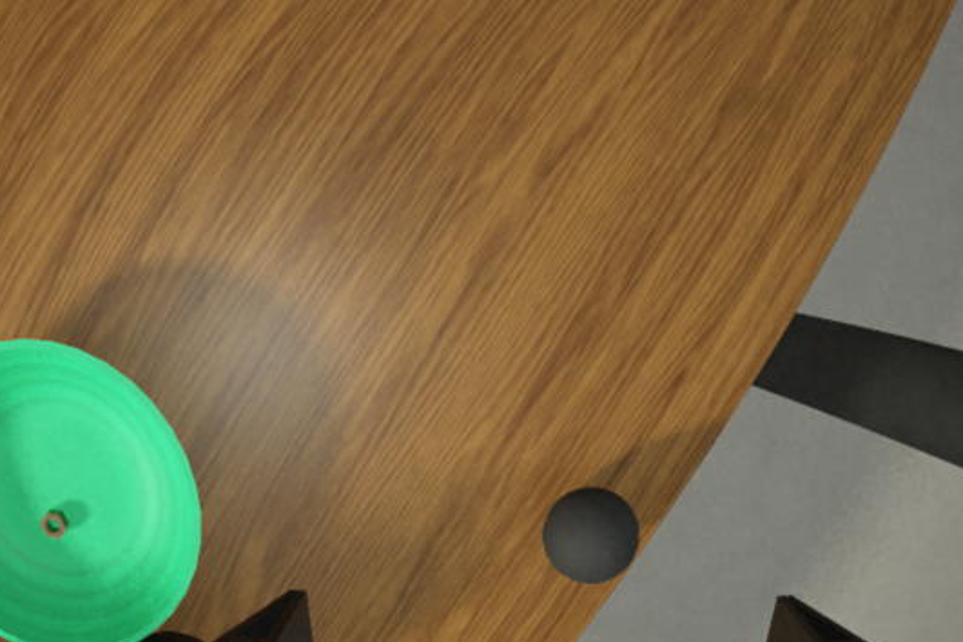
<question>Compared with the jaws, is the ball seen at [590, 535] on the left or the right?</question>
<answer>Right, that's it.</answer>
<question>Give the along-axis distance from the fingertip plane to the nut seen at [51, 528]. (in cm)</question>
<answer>8.9cm from the fingertips.</answer>
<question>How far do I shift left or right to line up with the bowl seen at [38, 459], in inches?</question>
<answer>About 7.3in left.</answer>
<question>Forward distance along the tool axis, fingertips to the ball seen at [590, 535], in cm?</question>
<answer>Around 11.9cm forward.</answer>
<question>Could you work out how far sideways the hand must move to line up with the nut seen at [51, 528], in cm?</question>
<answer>Just about 18.4cm left.</answer>
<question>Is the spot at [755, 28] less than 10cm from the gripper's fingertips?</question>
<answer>No</answer>
